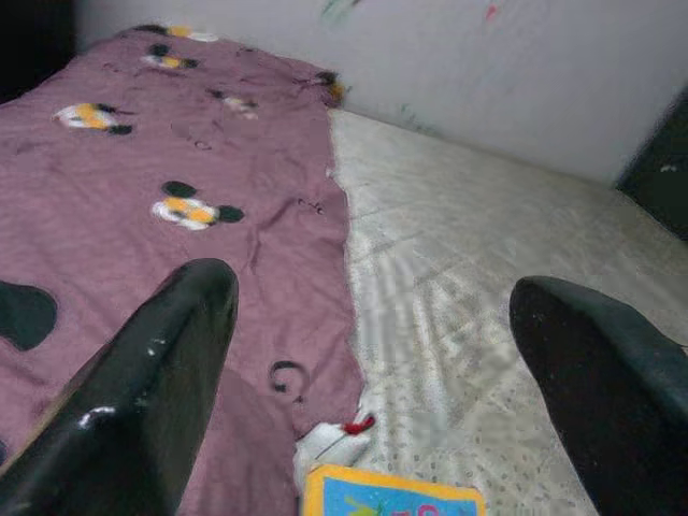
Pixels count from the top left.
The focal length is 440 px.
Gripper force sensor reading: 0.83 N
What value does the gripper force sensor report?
The gripper force sensor reports 0.83 N.
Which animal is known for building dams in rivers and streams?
The beaver
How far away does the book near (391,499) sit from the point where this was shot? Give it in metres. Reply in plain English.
0.413 metres from the camera.
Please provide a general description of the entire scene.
Two dark gripper fingers extend into view over a pale, textured surface that is partly covered by a purple cloth with a printed pattern. A flat blue item with a yellow edge is partly visible at the bottom, next to something white with a bit of red. A light-coloured wall with a few coloured marks stands in the background.
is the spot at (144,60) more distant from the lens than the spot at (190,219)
yes
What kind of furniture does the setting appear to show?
The setting appears to be a bed or mattress placed beside a wall.
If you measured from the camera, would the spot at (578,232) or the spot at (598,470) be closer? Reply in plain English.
That would be the spot at (598,470).
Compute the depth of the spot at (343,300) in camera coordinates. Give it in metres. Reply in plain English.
Maybe 0.594 metres.
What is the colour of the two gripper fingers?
Black or very dark
